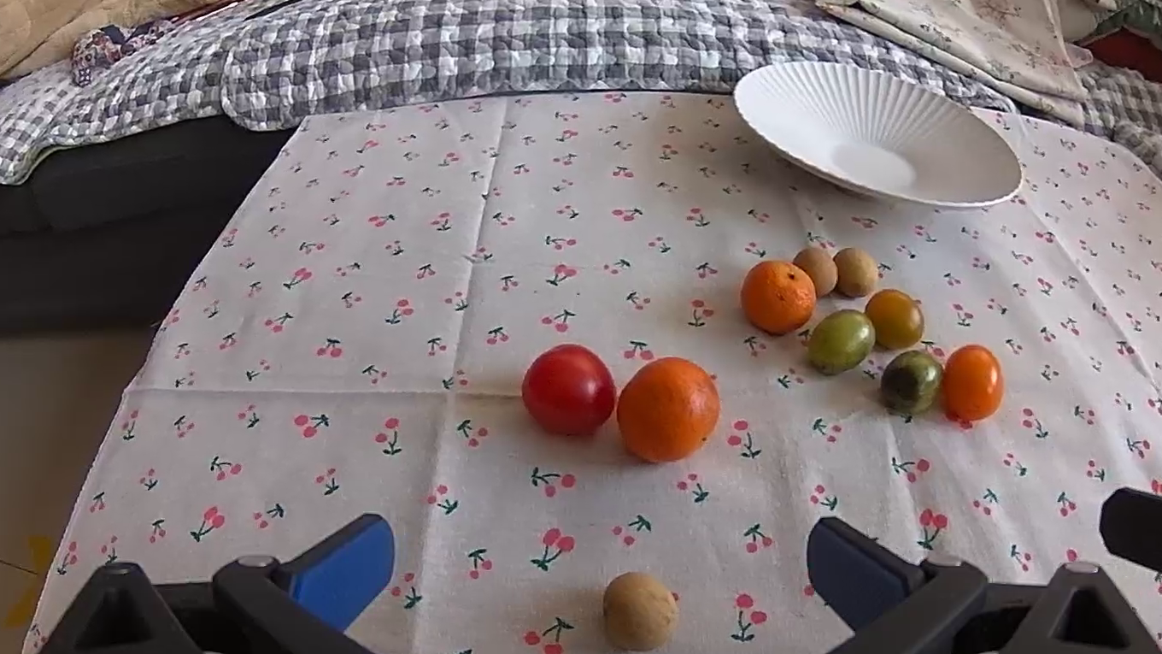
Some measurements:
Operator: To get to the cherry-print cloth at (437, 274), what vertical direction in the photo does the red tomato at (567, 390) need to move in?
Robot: up
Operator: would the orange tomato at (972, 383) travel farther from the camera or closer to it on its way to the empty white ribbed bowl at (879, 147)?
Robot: farther
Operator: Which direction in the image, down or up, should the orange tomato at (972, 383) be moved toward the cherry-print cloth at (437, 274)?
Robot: up
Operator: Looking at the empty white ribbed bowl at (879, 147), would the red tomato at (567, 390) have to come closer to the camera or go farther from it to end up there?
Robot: farther
